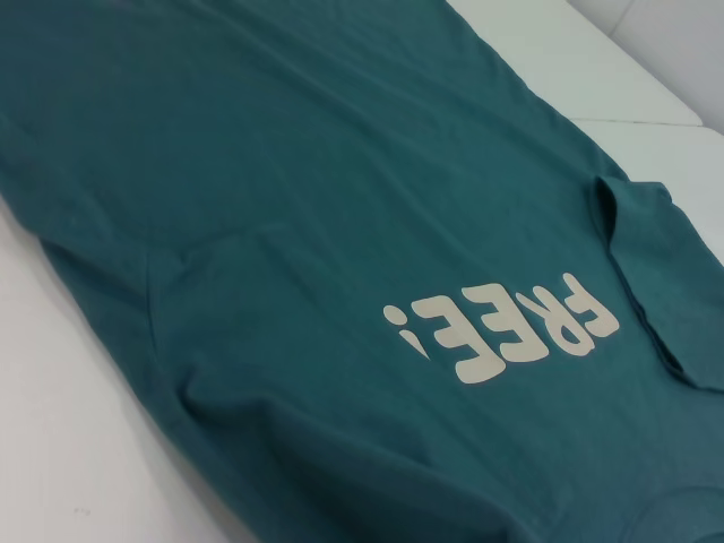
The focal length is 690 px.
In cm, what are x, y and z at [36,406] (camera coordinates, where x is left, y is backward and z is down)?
(10.9, -23.9, 4.5)

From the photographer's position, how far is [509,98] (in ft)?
2.015

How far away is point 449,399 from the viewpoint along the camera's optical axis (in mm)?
318

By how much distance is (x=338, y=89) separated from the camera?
19.45 inches

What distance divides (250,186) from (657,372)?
10.23 inches

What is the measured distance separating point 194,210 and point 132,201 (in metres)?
0.029

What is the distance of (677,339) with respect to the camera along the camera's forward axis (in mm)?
438

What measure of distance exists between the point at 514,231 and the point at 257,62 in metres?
0.208

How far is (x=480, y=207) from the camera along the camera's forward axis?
0.458 meters

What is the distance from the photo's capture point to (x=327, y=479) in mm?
256

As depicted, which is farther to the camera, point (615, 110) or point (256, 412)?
point (615, 110)

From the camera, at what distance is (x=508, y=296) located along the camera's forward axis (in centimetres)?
39.9

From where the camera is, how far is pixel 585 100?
2.336ft

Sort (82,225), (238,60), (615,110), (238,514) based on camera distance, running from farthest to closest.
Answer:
(615,110)
(238,60)
(82,225)
(238,514)

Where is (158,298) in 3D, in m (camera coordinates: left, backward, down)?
(0.082, -0.290, 0.009)

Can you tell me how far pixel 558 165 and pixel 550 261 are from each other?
0.457 ft

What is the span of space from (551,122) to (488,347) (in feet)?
1.065

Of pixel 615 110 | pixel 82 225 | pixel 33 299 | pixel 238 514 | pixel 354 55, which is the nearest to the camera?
pixel 238 514

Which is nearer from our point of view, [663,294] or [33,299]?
[33,299]

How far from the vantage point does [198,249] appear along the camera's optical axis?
321mm

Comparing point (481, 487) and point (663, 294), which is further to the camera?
point (663, 294)

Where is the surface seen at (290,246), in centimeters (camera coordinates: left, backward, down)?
(3.3, -35.1, -1.5)

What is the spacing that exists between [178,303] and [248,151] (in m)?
0.134
